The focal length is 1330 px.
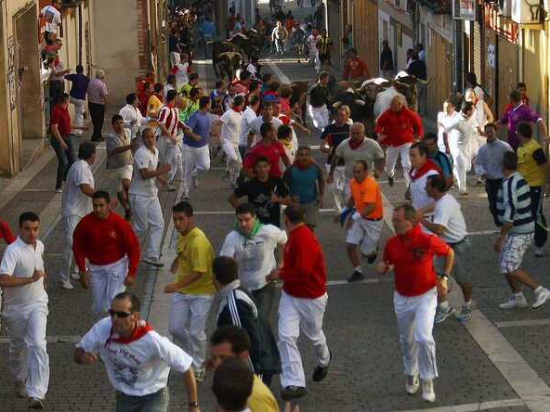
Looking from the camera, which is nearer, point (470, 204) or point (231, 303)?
point (231, 303)

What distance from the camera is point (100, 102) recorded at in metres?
29.8

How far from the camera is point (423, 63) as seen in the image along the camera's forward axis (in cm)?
3381

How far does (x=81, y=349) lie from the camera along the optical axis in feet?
29.7

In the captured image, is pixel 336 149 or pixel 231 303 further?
pixel 336 149

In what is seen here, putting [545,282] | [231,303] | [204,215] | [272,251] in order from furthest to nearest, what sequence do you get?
[204,215] > [545,282] > [272,251] > [231,303]

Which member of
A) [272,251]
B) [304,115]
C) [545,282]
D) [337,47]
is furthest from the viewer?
[337,47]

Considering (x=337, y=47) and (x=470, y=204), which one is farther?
(x=337, y=47)

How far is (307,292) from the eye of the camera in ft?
37.5

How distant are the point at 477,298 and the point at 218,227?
5374mm

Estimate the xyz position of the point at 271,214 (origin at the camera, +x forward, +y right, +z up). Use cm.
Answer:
(1510, -4, -10)

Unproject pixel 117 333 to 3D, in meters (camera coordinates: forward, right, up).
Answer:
(8.91, -1.05, -0.85)

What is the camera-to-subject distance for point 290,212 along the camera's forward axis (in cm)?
1137

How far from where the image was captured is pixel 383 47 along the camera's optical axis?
1587 inches

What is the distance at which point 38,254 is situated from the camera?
11500 mm

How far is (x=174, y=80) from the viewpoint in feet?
92.5

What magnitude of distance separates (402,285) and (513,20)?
1433 cm

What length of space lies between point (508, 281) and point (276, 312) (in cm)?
249

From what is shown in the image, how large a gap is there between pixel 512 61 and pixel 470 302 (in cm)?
1302

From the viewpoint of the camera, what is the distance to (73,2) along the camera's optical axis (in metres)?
31.8

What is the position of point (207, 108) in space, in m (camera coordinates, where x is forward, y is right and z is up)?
(21.16, -1.07, 1.56)

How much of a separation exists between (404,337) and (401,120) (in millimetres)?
9196

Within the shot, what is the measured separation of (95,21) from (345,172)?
72.3 feet
